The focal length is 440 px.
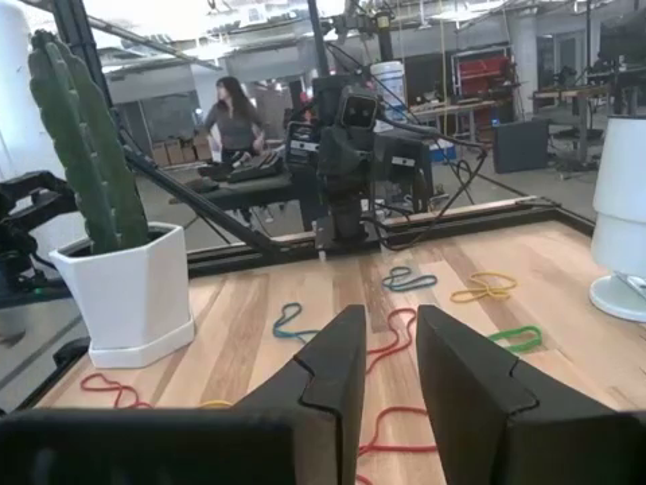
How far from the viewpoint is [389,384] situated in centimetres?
39.9

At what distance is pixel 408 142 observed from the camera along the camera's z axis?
0.591 meters

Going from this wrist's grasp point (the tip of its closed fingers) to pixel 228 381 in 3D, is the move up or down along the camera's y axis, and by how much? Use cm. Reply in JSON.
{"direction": "down", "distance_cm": 12.3}

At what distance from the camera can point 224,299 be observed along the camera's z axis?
0.668 meters

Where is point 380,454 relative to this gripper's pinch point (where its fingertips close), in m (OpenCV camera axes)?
(0.026, 0.139, 0.215)

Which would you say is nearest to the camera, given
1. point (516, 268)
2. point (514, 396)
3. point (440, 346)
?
point (514, 396)

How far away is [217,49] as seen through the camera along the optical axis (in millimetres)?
4147

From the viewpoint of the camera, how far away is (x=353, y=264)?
71.2cm

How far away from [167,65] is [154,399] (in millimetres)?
4291

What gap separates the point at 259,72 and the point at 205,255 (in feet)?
12.196

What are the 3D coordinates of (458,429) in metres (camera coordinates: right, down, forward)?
(0.024, 0.033, 0.076)

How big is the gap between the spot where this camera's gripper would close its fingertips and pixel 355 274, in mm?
565

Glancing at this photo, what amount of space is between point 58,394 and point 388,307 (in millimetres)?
383

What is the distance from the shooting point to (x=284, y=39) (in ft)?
13.352

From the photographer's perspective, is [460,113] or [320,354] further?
[460,113]

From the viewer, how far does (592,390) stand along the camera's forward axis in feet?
1.120

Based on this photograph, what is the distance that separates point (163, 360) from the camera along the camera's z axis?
20.55 inches

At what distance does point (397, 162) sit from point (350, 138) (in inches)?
2.87

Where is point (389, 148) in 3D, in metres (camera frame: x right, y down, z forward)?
(0.092, -0.128, 0.596)

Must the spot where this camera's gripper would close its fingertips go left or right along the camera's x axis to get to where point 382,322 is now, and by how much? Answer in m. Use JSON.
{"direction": "right", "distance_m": 0.054}

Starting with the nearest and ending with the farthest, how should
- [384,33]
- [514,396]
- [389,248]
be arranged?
[514,396]
[389,248]
[384,33]

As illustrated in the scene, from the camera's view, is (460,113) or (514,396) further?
(460,113)

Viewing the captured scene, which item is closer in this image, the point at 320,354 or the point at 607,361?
the point at 320,354

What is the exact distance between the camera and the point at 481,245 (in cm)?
69.2

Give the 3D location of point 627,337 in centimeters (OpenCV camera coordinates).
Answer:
(29.2, 9.1, 39.7)

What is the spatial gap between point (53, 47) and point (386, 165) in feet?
1.324

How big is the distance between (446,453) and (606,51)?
5157 millimetres
